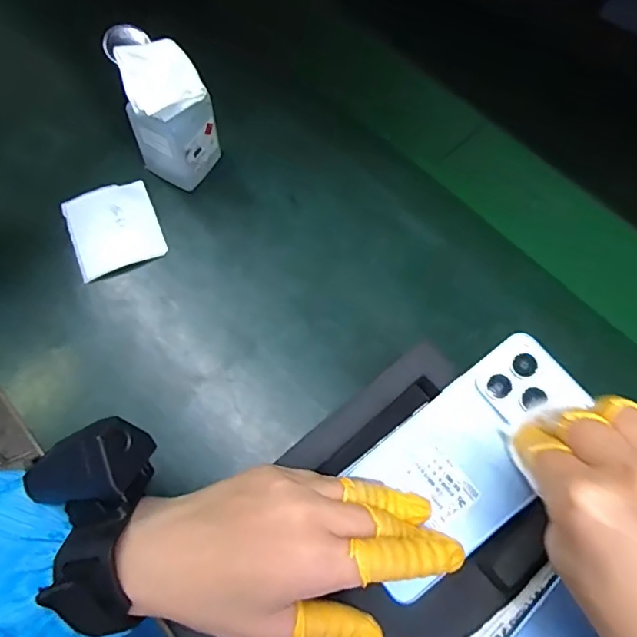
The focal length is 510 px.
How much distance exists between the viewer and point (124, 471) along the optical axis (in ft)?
0.813

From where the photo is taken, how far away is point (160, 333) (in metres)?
0.396

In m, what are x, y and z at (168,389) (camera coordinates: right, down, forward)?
(-0.112, 0.052, 0.377)

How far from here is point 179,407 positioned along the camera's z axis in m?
0.373

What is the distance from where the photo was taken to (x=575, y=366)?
0.416m

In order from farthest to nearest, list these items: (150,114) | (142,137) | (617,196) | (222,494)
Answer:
(617,196), (142,137), (150,114), (222,494)

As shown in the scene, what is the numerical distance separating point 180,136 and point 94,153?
0.188m

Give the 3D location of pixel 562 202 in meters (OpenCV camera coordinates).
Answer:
(0.210, -0.102, 0.444)

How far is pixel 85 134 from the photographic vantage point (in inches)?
19.84

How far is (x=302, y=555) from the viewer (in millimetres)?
248

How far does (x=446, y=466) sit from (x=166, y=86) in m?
0.313

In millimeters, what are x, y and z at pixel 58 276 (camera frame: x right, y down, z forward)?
(-214, -35, 404)

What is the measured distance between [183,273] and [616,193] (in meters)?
0.462

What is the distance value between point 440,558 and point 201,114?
343 mm

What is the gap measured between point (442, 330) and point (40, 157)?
40.4 centimetres

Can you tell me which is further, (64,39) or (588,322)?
(64,39)

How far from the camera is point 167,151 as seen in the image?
1.290 feet

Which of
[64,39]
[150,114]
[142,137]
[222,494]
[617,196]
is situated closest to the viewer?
[222,494]

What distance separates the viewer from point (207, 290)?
0.414m

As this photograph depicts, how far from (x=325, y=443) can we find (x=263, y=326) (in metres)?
0.125

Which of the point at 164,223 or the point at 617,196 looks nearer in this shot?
the point at 164,223

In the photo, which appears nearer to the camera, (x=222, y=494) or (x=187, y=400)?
(x=222, y=494)

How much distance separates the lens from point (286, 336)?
1.334ft
